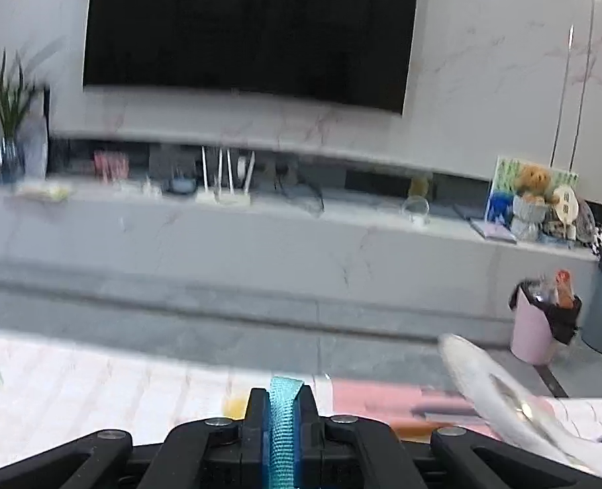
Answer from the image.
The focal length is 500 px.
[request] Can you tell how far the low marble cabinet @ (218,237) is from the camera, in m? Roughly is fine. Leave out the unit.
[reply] 1.7
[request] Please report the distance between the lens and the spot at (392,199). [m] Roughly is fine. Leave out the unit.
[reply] 1.9
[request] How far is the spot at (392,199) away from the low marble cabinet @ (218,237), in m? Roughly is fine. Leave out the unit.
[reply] 0.7
